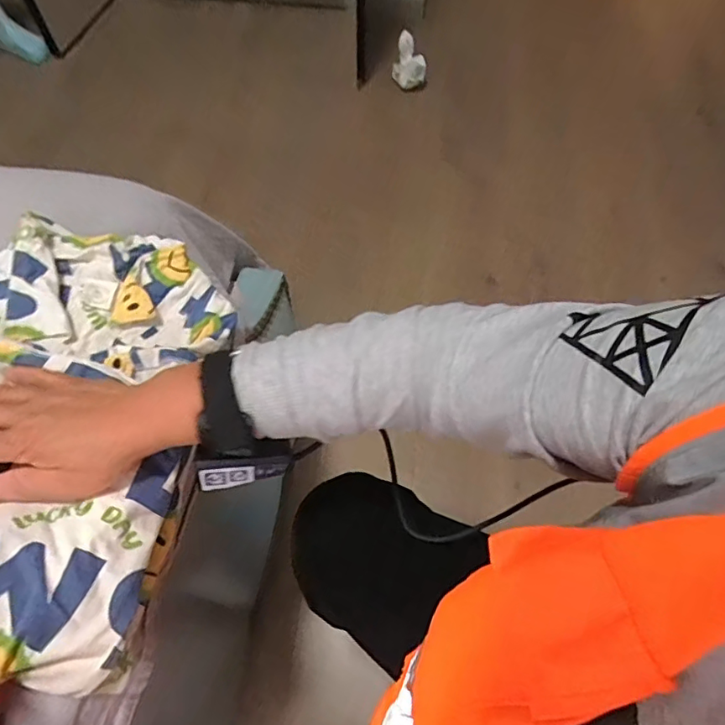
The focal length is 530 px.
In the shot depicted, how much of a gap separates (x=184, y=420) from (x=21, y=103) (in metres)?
1.692

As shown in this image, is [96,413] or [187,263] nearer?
[96,413]

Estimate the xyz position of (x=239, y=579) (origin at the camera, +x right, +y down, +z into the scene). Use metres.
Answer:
(-0.145, 0.256, 0.622)

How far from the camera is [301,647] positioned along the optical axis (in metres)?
0.801

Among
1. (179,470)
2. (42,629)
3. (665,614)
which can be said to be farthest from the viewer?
(179,470)

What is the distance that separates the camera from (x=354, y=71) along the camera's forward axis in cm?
151.8

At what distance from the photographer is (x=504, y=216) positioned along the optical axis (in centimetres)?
123.9

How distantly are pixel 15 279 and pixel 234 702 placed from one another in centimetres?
65.6

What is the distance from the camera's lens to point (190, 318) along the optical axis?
48.8cm

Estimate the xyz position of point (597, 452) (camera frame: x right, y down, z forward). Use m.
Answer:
(0.107, 0.041, 0.240)

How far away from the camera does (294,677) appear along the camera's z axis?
787 mm

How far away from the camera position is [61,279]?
459mm

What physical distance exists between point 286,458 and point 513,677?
0.721ft

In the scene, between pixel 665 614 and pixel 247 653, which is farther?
pixel 247 653

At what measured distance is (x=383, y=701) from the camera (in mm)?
396

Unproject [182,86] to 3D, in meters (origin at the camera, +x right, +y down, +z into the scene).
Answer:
(-0.573, -0.878, 1.681)

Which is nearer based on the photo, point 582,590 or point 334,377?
point 582,590

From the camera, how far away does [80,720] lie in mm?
333

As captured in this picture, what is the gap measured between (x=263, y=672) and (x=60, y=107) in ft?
5.557

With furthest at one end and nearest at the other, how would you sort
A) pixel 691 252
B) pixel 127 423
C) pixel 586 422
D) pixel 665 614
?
1. pixel 691 252
2. pixel 127 423
3. pixel 586 422
4. pixel 665 614

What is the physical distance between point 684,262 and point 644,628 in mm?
1343

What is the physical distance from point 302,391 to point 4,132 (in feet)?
5.688

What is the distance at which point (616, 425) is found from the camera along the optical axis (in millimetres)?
227
